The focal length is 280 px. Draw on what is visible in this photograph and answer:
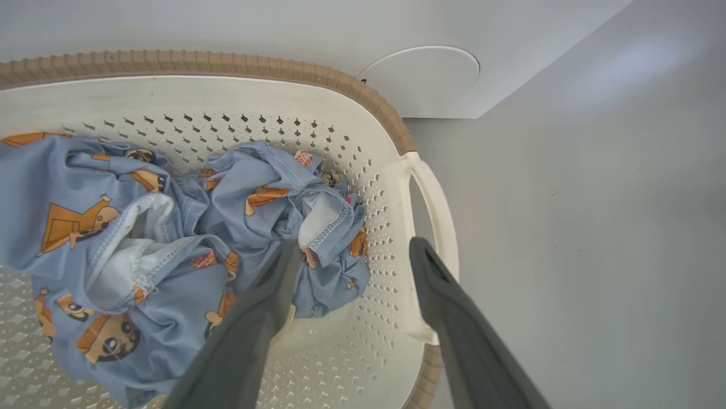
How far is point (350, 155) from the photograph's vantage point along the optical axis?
218 millimetres

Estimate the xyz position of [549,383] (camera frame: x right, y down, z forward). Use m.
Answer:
(0.209, 0.207, 0.305)

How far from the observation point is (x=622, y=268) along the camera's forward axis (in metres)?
0.36

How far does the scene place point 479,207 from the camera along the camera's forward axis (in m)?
0.33

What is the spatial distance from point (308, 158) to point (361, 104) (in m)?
0.07

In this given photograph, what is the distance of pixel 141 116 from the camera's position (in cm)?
17.8

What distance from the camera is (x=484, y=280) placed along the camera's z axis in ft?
1.02

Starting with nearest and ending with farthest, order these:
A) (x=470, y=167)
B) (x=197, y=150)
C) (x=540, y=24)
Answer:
(x=540, y=24)
(x=197, y=150)
(x=470, y=167)

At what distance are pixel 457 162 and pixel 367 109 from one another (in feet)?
0.64

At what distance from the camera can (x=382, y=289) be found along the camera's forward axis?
0.727 ft

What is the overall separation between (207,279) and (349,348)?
124mm

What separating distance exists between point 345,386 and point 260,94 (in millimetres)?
209

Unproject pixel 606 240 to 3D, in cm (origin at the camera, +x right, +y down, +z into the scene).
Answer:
(32.5, 5.6, 36.5)

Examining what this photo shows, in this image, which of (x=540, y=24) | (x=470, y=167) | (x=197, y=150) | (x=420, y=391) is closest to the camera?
(x=420, y=391)

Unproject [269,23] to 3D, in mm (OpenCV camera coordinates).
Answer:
(-52, -98, 154)

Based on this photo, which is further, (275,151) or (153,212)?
(275,151)

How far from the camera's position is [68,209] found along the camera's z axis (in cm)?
17.0

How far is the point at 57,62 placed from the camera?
0.467ft

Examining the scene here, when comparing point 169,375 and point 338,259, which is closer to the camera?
point 169,375

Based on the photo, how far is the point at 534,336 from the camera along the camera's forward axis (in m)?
0.31

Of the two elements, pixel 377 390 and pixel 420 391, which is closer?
pixel 420 391

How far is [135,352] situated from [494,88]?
0.34 metres

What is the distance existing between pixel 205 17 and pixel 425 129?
24.7 cm
